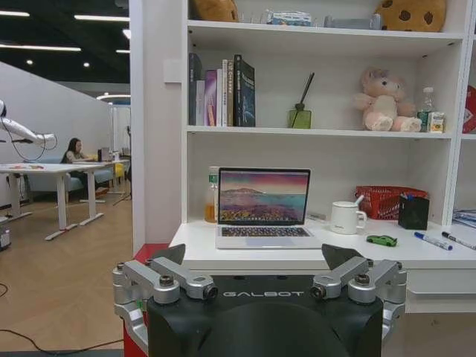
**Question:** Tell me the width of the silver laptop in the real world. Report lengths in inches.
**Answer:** The silver laptop is approximately 11.4 inches in width.

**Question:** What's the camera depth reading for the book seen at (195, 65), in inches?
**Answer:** The camera sees the book seen at (195, 65) at a depth of 40.5 inches.

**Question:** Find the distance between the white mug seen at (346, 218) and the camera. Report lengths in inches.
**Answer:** The picture puts the white mug seen at (346, 218) at a depth of 36.9 inches.

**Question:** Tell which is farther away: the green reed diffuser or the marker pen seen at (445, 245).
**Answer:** In terms of distance to the camera, between the green reed diffuser and the marker pen seen at (445, 245) the larger belongs to the green reed diffuser.

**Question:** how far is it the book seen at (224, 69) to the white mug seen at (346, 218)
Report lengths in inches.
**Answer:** The segment joining the book seen at (224, 69) and the white mug seen at (346, 218) has a length of 25.6 inches.

